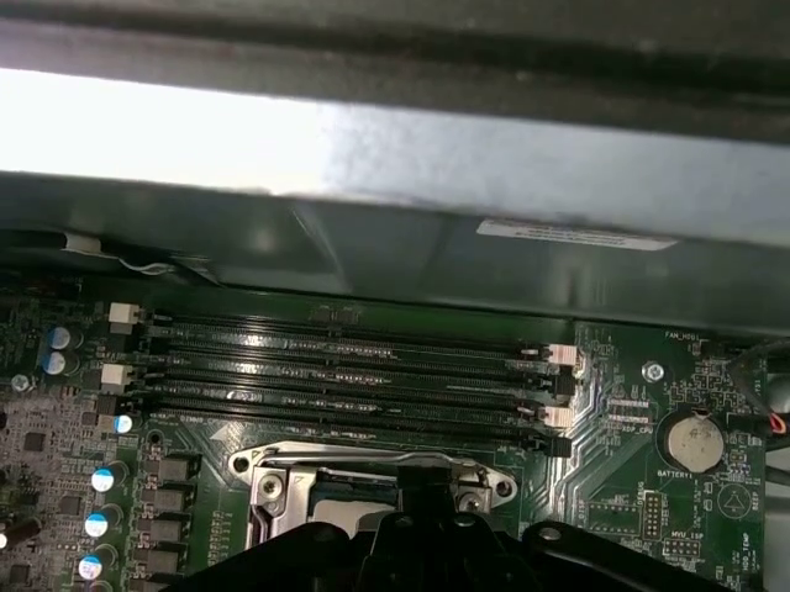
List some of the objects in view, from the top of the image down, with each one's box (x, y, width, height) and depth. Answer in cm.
1. green motherboard: [0, 279, 765, 313]; 16.2 cm
2. silver coin cell battery: [47, 326, 37, 24]; 16.8 cm
3. silver coin cell battery: [42, 352, 38, 24]; 16.7 cm
4. silver screw: [642, 361, 23, 23]; 17.8 cm
5. silver screw: [11, 374, 21, 19]; 17.2 cm
6. black RAM slot: [146, 380, 377, 32]; 17.5 cm
7. black RAM slot: [142, 388, 386, 39]; 17.5 cm
8. black RAM slot: [143, 396, 405, 48]; 17.5 cm
9. silver coin cell battery: [91, 461, 37, 32]; 16.4 cm
10. silver screw: [259, 475, 25, 25]; 16.9 cm
11. silver coin cell battery: [84, 504, 39, 35]; 16.2 cm
12. silver screw: [538, 527, 24, 14]; 10.8 cm
13. silver coin cell battery: [78, 544, 39, 37]; 16.1 cm

